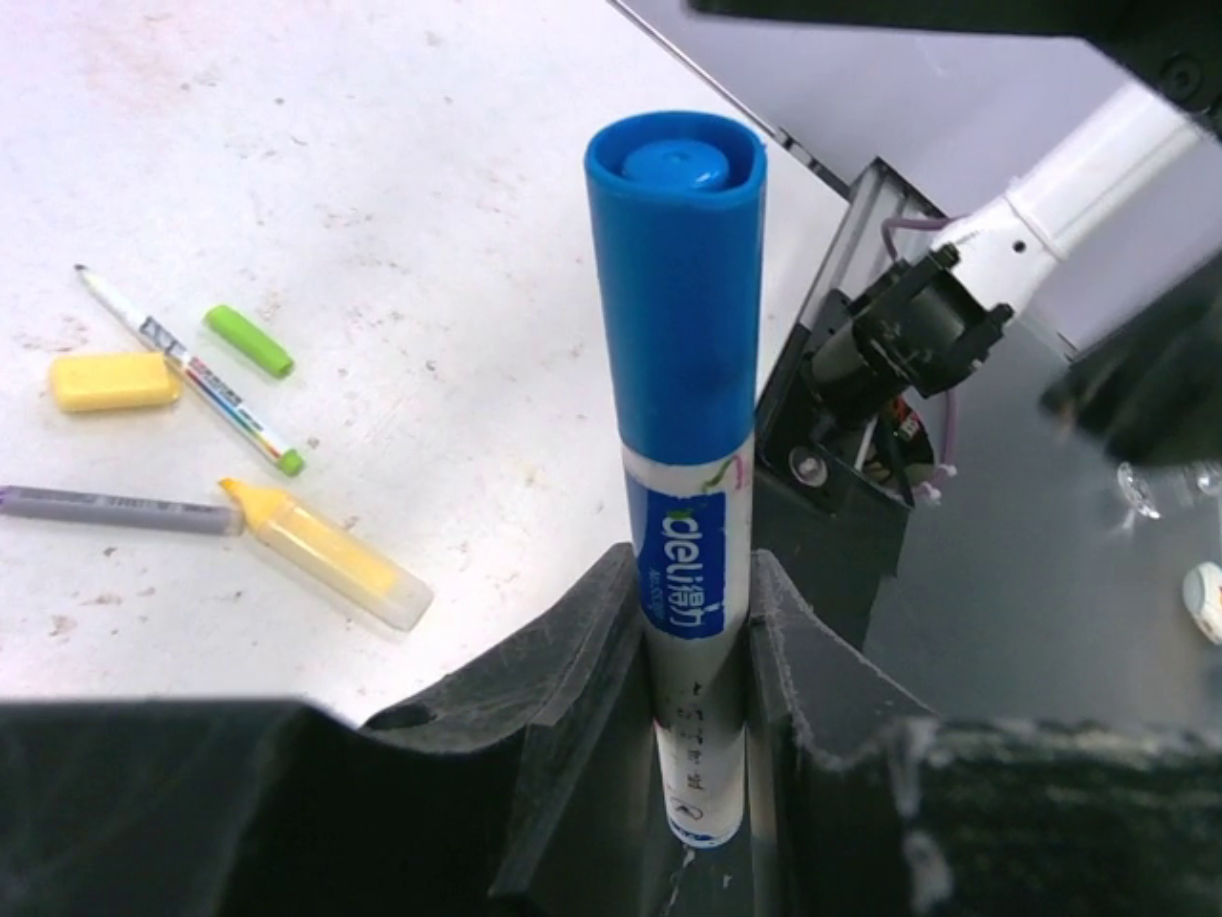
- A robot reported the green cap at column 231, row 325 as the less distant object compared with the blue pen cap at column 676, row 167. Was that report accurate?
- no
- If the arm was aimed at the yellow cap at column 113, row 381 but stopped at the blue pen cap at column 676, row 167, on which side of its target did it miss, right or left?
- right
- If the yellow cap at column 113, row 381 were put where the blue pen cap at column 676, row 167 is and the blue pen cap at column 676, row 167 where the yellow cap at column 113, row 381 is, would the blue pen cap at column 676, row 167 be moving away from the camera?
- yes
- In image pixel coordinates, with x growing rightward, does the blue pen cap at column 676, row 167 have a smaller x value than the green cap at column 231, row 325?
- no
